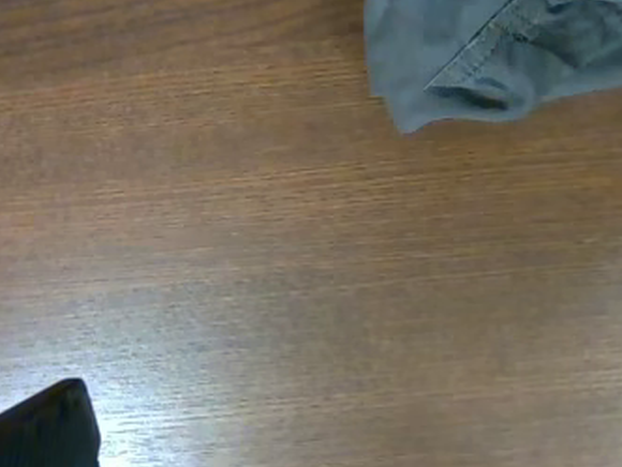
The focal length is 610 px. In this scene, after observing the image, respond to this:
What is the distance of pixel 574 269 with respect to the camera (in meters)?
0.255

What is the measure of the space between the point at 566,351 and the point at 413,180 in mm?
103

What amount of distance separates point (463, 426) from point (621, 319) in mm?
87

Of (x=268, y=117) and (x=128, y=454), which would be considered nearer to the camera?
(x=268, y=117)

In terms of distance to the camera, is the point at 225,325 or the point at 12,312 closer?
the point at 225,325

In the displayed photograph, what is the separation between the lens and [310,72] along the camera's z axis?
0.861 ft

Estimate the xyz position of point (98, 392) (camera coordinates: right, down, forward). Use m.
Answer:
(-0.101, 0.076, 0.315)

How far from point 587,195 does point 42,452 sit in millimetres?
226

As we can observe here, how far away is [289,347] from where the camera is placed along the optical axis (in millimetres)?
290

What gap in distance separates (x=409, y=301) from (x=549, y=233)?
0.069m

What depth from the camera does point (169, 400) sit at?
1.011ft

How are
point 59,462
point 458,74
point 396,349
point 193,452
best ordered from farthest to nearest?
point 193,452, point 396,349, point 458,74, point 59,462

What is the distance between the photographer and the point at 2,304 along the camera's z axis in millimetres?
315

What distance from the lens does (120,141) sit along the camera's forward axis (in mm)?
287

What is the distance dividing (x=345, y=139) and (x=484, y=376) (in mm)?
124

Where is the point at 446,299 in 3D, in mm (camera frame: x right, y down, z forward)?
(61, 29, 270)

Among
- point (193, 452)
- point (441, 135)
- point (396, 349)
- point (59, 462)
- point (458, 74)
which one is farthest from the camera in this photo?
point (193, 452)

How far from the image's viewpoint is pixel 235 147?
0.276m

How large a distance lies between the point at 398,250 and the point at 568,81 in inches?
4.02

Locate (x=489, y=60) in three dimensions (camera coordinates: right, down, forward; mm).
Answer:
(61, -59, 198)

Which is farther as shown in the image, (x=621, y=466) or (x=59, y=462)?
(x=621, y=466)

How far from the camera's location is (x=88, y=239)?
29.9 centimetres

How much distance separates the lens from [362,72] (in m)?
0.257
